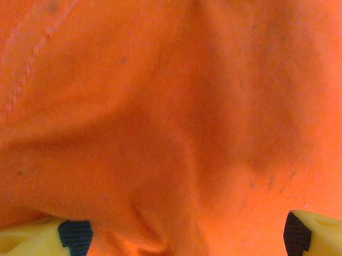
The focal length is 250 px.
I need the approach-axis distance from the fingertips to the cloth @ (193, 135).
2.3 cm

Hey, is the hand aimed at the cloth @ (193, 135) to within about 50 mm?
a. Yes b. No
a.

